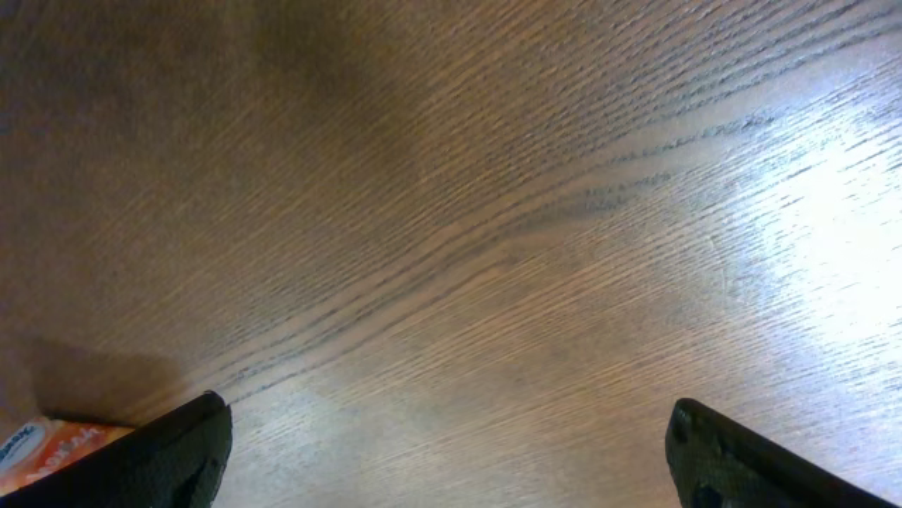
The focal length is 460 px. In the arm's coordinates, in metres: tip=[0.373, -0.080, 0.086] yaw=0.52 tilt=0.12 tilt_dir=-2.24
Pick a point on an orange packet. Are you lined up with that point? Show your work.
Orange packet: at (51, 442)
Where the gripper would land: (476, 232)
Error right in the picture ≈ -0.224 m
Error up in the picture ≈ -0.129 m
Picture right, in the arm's axes = (cos(yaw), sin(yaw)) = (cos(0.52), sin(0.52)) = (0.868, 0.497)
Picture up, in the arm's axes = (-sin(yaw), cos(yaw)) = (-0.497, 0.868)
Move = error right × picture right + error up × picture up = -0.224 × (0.868, 0.497) + (-0.129) × (-0.497, 0.868) = (-0.130, -0.223) m
Target = tip + move = (0.373, -0.080) + (-0.130, -0.223) = (0.243, -0.303) m
Length of the move = √((-0.130)² + (-0.223)²) = 0.258 m
Lined up (within 0.02 m)? 0.258 ≥ 0.02, so no
